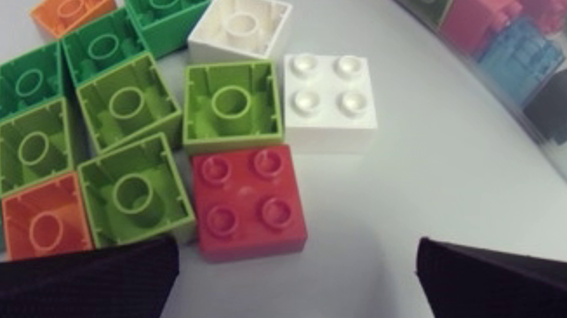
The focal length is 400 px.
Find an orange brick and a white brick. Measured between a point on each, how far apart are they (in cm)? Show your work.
Orange brick: at (80, 2), depth: about 14.9 cm
White brick: at (327, 86), depth: about 13.8 cm
Difference across the image: about 11.6 cm
Depth difference = 14.9 - 13.8 = 1.1 cm
Distance = sqrt(difference across the image^2 + depth difference^2) = sqrt(11.6^2 + 1.1^2) = 11.7 cm
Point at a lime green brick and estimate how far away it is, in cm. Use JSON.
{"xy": [232, 94], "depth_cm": 13.2}
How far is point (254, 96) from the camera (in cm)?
14.2
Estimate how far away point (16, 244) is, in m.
0.10
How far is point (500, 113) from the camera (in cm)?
16.4
